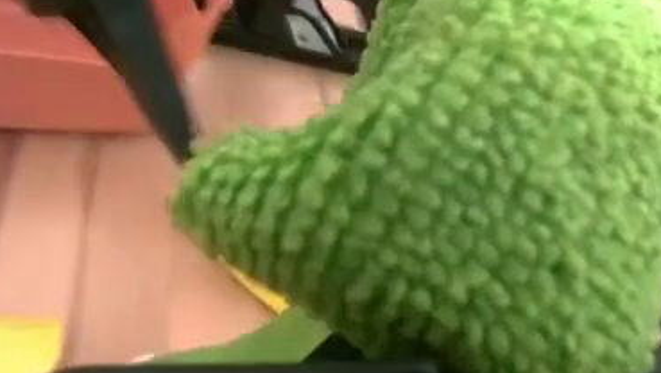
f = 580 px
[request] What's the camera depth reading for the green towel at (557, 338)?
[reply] 5.7cm.
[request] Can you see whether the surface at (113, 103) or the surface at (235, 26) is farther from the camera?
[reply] The surface at (235, 26).
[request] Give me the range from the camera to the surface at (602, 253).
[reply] 6.0cm.
